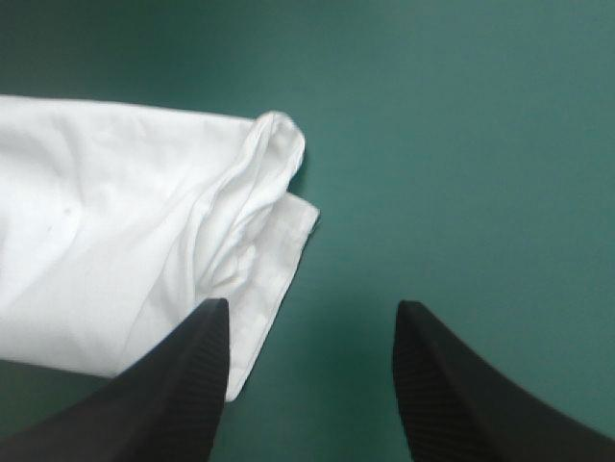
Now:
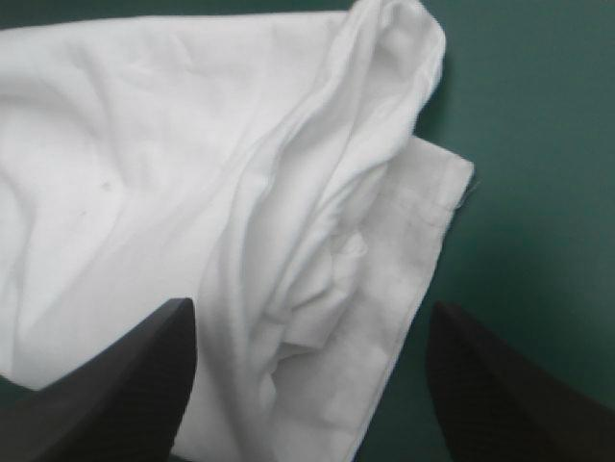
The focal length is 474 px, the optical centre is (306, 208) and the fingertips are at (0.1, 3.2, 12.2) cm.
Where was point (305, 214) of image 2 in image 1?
[225, 229]
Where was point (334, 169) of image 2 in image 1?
[243, 206]
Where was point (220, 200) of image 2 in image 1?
[170, 220]
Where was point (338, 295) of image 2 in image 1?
[240, 280]
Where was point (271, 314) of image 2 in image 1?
[201, 287]
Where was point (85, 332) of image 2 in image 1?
[61, 305]
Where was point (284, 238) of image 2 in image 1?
[214, 241]
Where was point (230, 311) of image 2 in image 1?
[183, 283]
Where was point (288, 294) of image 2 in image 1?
[212, 276]
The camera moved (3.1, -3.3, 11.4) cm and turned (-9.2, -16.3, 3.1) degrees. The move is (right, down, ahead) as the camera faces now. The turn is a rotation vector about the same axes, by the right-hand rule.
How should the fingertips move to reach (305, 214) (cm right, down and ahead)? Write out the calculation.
Match in image 1: (225, 229)
Lens distortion: small
Without the rotation = (225, 229) rotated by (9.2, 16.3, -3.1) degrees = (360, 153)
Parallax in y = 153 − 214 = -61 px
Pixels from centre = 153 − 208 = -55 px
Depth = (focal length × move down − pixels from centre × move ahead) ÷ parallax = (474 × (-3.3) − (-55) × 11.4) ÷ (-61) = (-1564.2 − (-627)) ÷ (-61) = -937.2 ÷ (-61) = 15.4 cm
Right of the camera = (x − centre x) × depth ÷ focal length = (305 − 306) × 15.4 ÷ 474 = 0.0 cm
Down from the camera = (y − centre y) × depth ÷ focal length = (214 − 208) × 15.4 ÷ 474 = 0.2 cm
Offset = (right, down, depth) − fingertips = (0.0, 0.2, 15.4) − (0.1, 3.2, 12.2) = (-0.1, -3.0, 3.2) cm
Between the fingers? no
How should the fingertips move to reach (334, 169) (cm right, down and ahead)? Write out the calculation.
Match in image 1: (243, 206)
Lens distortion: small
Without the rotation = (243, 206) rotated by (9.2, 16.3, -3.1) degrees = (377, 128)
Parallax in x = 377 − 334 = 43 px
Pixels from centre = 377 − 306 = 71 px
Depth = (focal length × move right − pixels from centre × move ahead) ÷ parallax = (474 × 3.1 − 71 × 11.4) ÷ 43 = (1469.4 − 809.4) ÷ 43 = 660 ÷ 43 = 15.3 cm
Right of the camera = (x − centre x) × depth ÷ focal length = (334 − 306) × 15.3 ÷ 474 = 0.9 cm
Down from the camera = (y − centre y) × depth ÷ focal length = (169 − 208) × 15.3 ÷ 474 = -1.3 cm
Offset = (right, down, depth) − fingertips = (0.9, -1.3, 15.3) − (0.1, 3.2, 12.2) = (0.8, -4.5, 3.1) cm
Between the fingers? no
